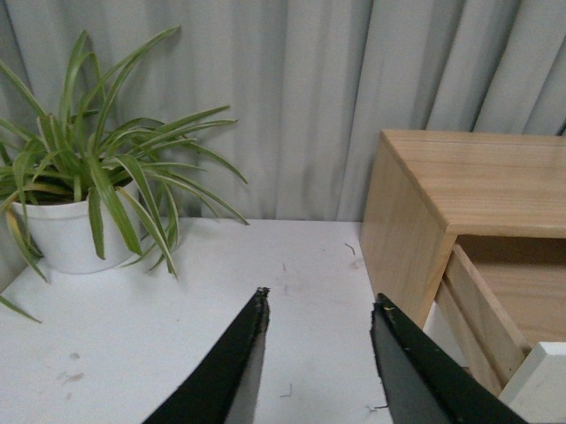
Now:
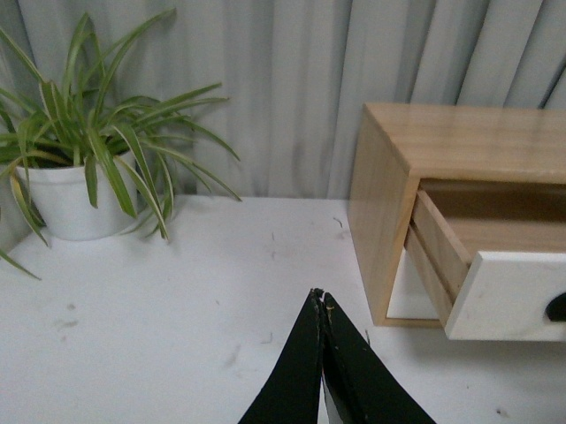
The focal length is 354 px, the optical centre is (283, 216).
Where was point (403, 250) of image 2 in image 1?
[434, 303]
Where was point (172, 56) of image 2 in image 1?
[177, 76]
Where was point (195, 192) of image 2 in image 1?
[200, 214]
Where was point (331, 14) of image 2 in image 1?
[347, 36]
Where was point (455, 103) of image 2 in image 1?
[472, 129]
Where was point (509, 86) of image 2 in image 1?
[531, 111]
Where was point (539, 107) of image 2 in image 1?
[557, 134]
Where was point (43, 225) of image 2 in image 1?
[41, 256]
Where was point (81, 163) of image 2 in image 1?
[83, 197]
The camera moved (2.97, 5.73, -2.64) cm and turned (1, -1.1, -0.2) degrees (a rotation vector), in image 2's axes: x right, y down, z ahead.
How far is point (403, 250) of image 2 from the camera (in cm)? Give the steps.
Same point in image 1: (434, 303)
Lens distortion: small
Corrected for the turn = (434, 303) rotated by (-1, 1.1, 0.2) degrees = (442, 311)
Disparity in y = 311 - 250 = 61 px
Pixels from centre = 311 - 216 = 95 px
Depth = (focal length * move down - pixels from centre * move ahead) / disparity = (354 * 5.73 - 95 * (-2.64)) / 61 = (2028.42 - (-250.8)) / 61 = 2279.22 / 61 = 37.4 cm
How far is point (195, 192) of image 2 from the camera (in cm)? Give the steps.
Same point in image 1: (200, 214)
Lens distortion: small
Corrected for the turn = (200, 214) rotated by (-1, 1.1, 0.2) degrees = (207, 220)
Disparity in y = 220 - 192 = 28 px
Pixels from centre = 220 - 216 = 4 px
Depth = (focal length * move down - pixels from centre * move ahead) / disparity = (354 * 5.73 - 4 * (-2.64)) / 28 = (2028.42 - (-10.56)) / 28 = 2038.98 / 28 = 72.8 cm
